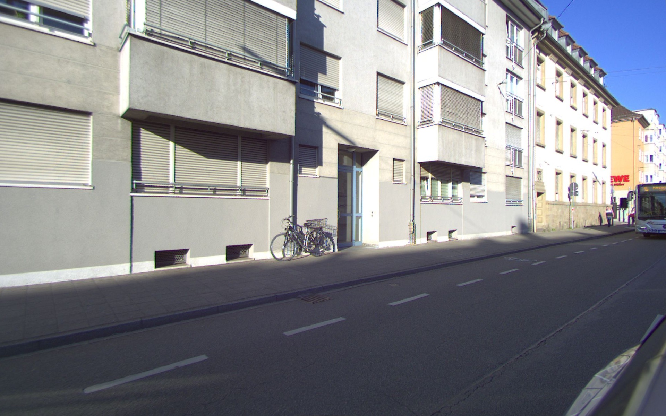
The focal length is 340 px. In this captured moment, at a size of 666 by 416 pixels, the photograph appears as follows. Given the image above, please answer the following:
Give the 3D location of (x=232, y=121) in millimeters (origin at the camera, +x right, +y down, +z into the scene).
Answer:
(-2021, -1682, 7271)

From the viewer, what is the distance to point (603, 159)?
3081 centimetres

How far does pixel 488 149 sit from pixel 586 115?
57.4 ft

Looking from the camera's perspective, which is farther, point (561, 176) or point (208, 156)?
point (561, 176)

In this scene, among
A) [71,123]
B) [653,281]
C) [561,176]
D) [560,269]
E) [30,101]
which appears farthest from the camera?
[561,176]

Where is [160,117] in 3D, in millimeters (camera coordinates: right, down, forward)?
(-3503, -1735, 7192)

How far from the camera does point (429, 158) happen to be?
41.0ft

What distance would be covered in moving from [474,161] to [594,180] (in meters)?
21.9

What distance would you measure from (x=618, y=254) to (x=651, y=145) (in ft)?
174

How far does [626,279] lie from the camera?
707cm

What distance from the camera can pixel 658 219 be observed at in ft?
59.7

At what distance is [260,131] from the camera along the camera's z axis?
8074 millimetres

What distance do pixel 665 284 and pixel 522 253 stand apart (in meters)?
4.53

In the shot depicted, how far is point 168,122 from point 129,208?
1892 millimetres

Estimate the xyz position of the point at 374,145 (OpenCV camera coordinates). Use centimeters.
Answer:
(150, -187, 1132)

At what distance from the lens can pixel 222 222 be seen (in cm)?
800

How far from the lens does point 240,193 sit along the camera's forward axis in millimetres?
8432

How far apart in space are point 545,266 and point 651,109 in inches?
2294

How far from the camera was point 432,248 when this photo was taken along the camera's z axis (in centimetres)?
1131

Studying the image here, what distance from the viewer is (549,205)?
71.6 ft

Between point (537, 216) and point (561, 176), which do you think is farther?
point (561, 176)

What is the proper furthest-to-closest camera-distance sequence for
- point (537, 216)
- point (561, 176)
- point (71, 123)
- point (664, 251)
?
point (561, 176), point (537, 216), point (664, 251), point (71, 123)
